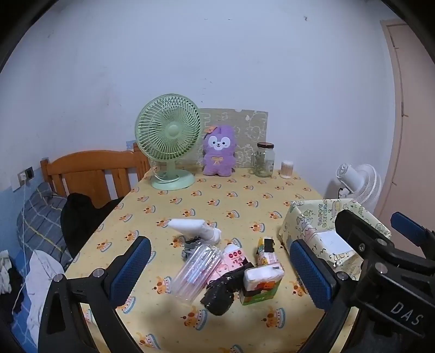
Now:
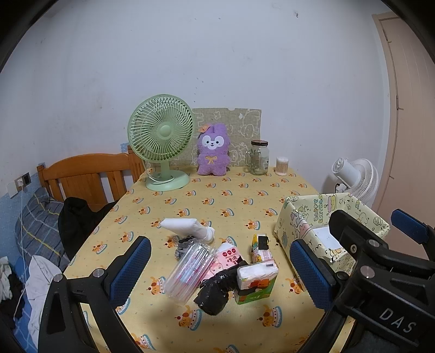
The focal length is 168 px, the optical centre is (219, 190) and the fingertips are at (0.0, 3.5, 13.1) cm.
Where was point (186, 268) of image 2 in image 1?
[193, 269]
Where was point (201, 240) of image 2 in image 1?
[208, 241]
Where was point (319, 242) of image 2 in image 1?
[323, 246]
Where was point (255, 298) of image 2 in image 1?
[259, 300]
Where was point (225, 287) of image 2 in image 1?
[231, 288]
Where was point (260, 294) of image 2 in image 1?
[265, 296]
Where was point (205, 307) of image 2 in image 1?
[211, 307]
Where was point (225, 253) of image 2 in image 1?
[231, 255]
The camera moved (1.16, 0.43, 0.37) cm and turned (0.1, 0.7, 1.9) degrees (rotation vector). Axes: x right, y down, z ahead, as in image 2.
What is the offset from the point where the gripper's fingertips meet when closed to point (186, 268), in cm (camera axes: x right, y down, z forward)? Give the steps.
Same point in image 1: (193, 269)
Lens distortion: small
Corrected for the turn = (193, 269) rotated by (-0.1, -0.7, -1.9) degrees = (194, 270)
Parallax in x = 194 − 186 = 8 px, too small to triangulate
Depth by eye ≈ 23.2 cm
Right of the camera ≈ -5.0 cm
Down from the camera ≈ 12.0 cm
Offset = (right, down, depth) − fingertips = (-5.0, 12.0, 23.2) − (0.0, 3.5, 13.1) = (-5.0, 8.5, 10.1) cm
Between the fingers? no
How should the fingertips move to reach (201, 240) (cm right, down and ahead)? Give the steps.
Same point in image 1: (208, 241)
Lens distortion: small
Corrected for the turn = (208, 241) rotated by (-0.1, -0.7, -1.9) degrees = (208, 242)
Parallax in x = 208 − 201 = 7 px, too small to triangulate
Depth by eye ≈ 30.8 cm
Right of the camera ≈ -3.4 cm
Down from the camera ≈ 9.6 cm
Offset = (right, down, depth) − fingertips = (-3.4, 9.6, 30.8) − (0.0, 3.5, 13.1) = (-3.4, 6.1, 17.7) cm
Between the fingers? no
